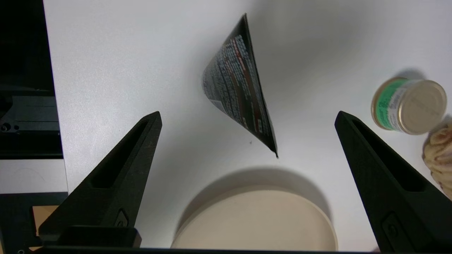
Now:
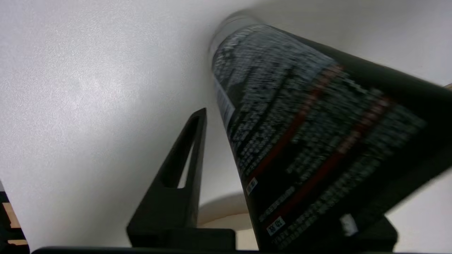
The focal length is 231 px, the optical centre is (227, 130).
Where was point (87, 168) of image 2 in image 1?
hidden
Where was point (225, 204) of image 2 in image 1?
[230, 181]
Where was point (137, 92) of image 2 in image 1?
[164, 86]
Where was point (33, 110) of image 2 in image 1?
[93, 99]
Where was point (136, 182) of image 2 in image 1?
[160, 159]
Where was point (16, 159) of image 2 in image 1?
[75, 137]
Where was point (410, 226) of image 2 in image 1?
hidden
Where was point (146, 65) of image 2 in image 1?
[172, 66]
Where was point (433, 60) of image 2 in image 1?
[371, 61]
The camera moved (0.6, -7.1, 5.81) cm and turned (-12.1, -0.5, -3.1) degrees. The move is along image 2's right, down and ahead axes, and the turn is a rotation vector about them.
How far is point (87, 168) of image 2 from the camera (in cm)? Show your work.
Same point in image 1: hidden, so can't triangulate
Depth ≈ 18.4 cm
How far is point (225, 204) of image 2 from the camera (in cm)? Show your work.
Same point in image 1: (230, 181)
Lens distortion: small
Without the rotation = (230, 181) rotated by (12.1, 0.5, 3.1) degrees = (231, 132)
Shift in y = 132 - 204 = -72 px
Pixels from centre = 132 - 130 = 2 px
Depth = (focal length · move down - pixels from centre · move ahead) / shift = (231 · (-7.1) - 2 · 5.81) / (-72) = (-1640.1 - 11.62) / (-72) = -1651.72 / (-72) = 22.9 cm
